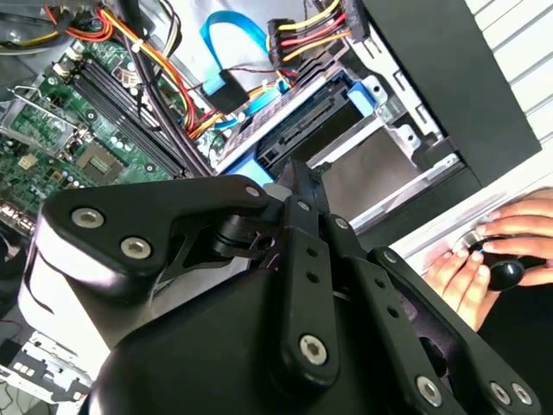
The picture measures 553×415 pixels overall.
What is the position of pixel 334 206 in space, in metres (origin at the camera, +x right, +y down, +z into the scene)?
(0.050, 0.001, 0.291)

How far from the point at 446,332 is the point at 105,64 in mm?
341

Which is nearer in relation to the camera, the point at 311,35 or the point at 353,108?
the point at 311,35

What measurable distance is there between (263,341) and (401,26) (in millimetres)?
152

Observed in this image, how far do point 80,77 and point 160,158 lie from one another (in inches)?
4.00

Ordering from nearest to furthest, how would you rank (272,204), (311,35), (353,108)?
(272,204)
(311,35)
(353,108)

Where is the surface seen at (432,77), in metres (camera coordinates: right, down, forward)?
(0.077, -0.063, 0.166)

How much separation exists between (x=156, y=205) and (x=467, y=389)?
89 mm

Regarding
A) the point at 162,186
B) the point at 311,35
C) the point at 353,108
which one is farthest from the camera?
the point at 353,108

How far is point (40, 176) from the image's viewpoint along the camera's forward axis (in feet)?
1.220

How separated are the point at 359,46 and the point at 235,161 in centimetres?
9.8

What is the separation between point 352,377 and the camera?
0.071m

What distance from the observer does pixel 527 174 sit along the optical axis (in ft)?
1.241

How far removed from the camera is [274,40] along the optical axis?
175mm

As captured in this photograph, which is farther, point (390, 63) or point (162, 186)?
point (390, 63)

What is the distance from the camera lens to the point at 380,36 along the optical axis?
0.162 meters

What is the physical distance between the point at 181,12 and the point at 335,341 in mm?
326

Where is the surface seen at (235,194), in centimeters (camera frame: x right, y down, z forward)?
(-1.3, -0.3, 10.8)

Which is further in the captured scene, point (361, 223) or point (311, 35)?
point (361, 223)

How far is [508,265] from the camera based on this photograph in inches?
15.04

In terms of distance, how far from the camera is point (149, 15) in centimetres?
30.2

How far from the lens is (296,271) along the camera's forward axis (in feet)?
0.270

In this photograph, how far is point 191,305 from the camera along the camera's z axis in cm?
7.0
